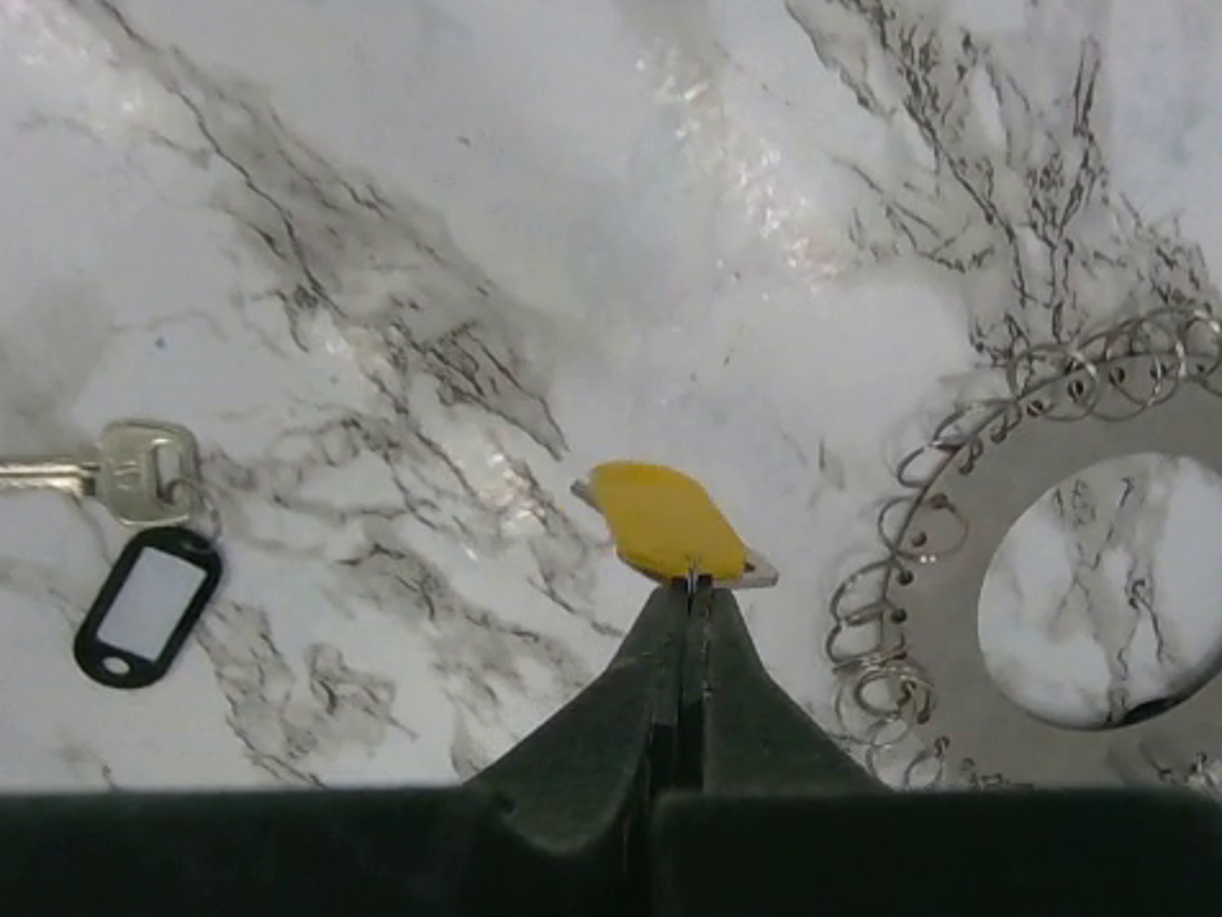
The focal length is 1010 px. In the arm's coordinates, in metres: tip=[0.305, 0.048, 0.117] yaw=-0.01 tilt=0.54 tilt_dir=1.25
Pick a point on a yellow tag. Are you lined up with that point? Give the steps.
Yellow tag: pixel (668, 527)
Where the gripper would land: (683, 566)
Error right in the picture ≈ -0.001 m
Error up in the picture ≈ 0.005 m
Picture right, in the arm's axes = (cos(yaw), sin(yaw)) = (cos(-0.01), sin(-0.01)) = (1.000, -0.010)
Picture up, in the arm's axes = (-sin(yaw), cos(yaw)) = (0.010, 1.000)
Move = error right × picture right + error up × picture up = -0.001 × (1.000, -0.010) + 0.005 × (0.010, 1.000) = (-0.001, 0.005) m
New position = tip + move = (0.305, 0.048) + (-0.001, 0.005) = (0.304, 0.053) m
Length of the move = √((-0.001)² + 0.005²) = 0.005 m
Lined up (within 0.02 m)? 0.005 < 0.02, so yes
